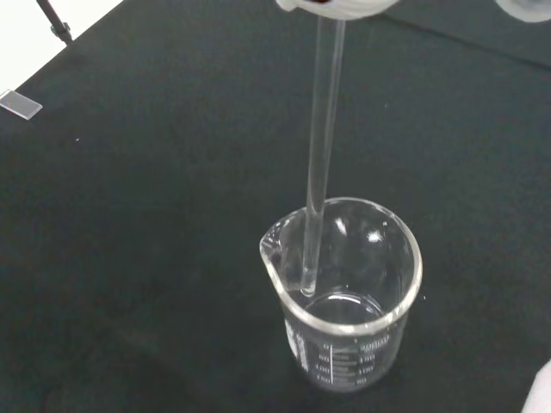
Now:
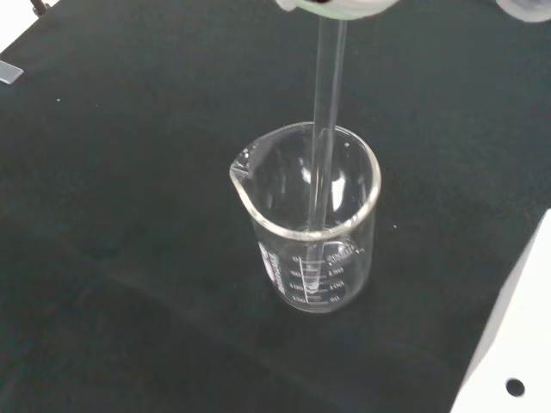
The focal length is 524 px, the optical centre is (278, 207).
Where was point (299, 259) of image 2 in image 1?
[329, 347]
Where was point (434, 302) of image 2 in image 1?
[465, 386]
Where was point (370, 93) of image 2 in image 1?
[398, 150]
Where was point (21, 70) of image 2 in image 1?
[41, 106]
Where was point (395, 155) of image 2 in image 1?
[424, 218]
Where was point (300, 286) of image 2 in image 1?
[327, 369]
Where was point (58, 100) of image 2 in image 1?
[76, 140]
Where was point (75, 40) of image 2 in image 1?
[96, 77]
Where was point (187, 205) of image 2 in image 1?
[206, 261]
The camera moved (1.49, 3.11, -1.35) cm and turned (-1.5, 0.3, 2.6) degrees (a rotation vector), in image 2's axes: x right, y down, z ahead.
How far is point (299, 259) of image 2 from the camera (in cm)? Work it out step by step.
Same point in image 1: (329, 347)
Lens distortion: small
Corrected for the turn = (329, 347) rotated by (1.5, -0.3, -2.6) degrees = (332, 330)
Parallax in y = 330 - 259 = 71 px
Pixels from centre = 330 - 207 = 123 px
Depth = (focal length * move down - pixels from centre * move ahead) / parallax = (524 * 3.11 - 123 * (-1.35)) / 71 = (1629.64 - (-166.05)) / 71 = 1795.69 / 71 = 25.3 cm
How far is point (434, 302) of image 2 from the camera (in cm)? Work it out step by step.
Same point in image 1: (465, 386)
Lens distortion: small
Corrected for the turn = (465, 386) rotated by (1.5, -0.3, -2.6) degrees = (468, 362)
Parallax in y = 362 - 302 = 60 px
Pixels from centre = 362 - 207 = 155 px
Depth = (focal length * move down - pixels from centre * move ahead) / parallax = (524 * 3.11 - 155 * (-1.35)) / 60 = (1629.64 - (-209.25)) / 60 = 1838.89 / 60 = 30.6 cm
